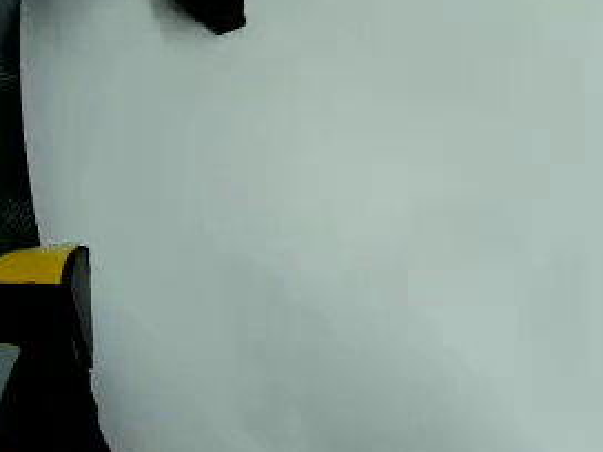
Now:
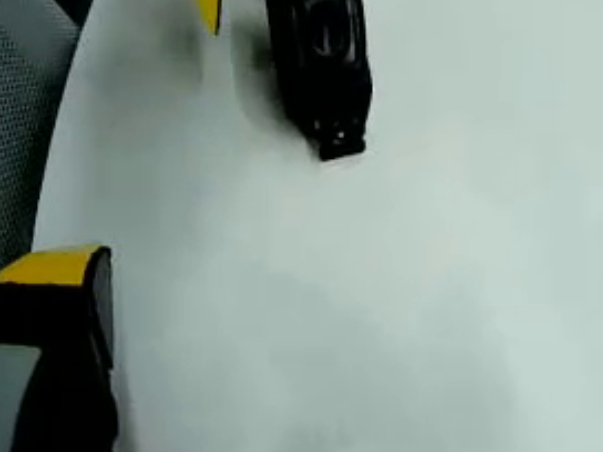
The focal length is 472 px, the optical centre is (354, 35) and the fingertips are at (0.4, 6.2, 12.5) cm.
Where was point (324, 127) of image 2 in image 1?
[216, 11]
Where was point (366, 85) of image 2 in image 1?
out of view
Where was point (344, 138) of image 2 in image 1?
[230, 17]
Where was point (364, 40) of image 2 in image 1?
out of view
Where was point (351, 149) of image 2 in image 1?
[236, 24]
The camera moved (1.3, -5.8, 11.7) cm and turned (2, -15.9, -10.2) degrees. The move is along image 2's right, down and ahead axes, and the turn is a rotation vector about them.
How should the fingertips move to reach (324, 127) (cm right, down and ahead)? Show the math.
Same point in image 1: (216, 11)
Lens distortion: small
Corrected for the turn = (216, 11) rotated by (-2, 15.9, 10.2) degrees = (355, 16)
Parallax in y = 16 - 127 = -111 px
Pixels from centre = 16 - 35 = -19 px
Depth = (focal length * move down - pixels from centre * move ahead) / parallax = (472 * (-5.8) - (-19) * 11.7) / (-111) = (-2737.6 - (-222.3)) / (-111) = -2515.3 / (-111) = 22.7 cm
Right of the camera = (x - centre x) * depth / focal length = (324 - 354) * 22.7 / 472 = -1.4 cm
Down from the camera = (y - centre y) * depth / focal length = (127 - 35) * 22.7 / 472 = 4.4 cm
Offset = (right, down, depth) - fingertips = (-1.4, 4.4, 22.7) - (0.4, 6.2, 12.5) = (-1.8, -1.8, 10.2) cm
Is that point where the fingertips would close? no
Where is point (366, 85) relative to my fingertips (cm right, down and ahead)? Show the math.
Same point in image 1: out of view, so can't triangulate
Estimated depth: about 23.1 cm
Right of the camera = (x - centre x) * depth / focal length = (366 - 354) * 23.1 / 472 = 0.6 cm
Down from the camera = (y - centre y) * depth / focal length = (85 - 35) * 23.1 / 472 = 2.4 cm
Offset = (right, down, depth) - fingertips = (0.6, 2.4, 23.1) - (0.4, 6.2, 12.5) = (0.2, -3.8, 10.6) cm
Is that point where the fingertips would close? no
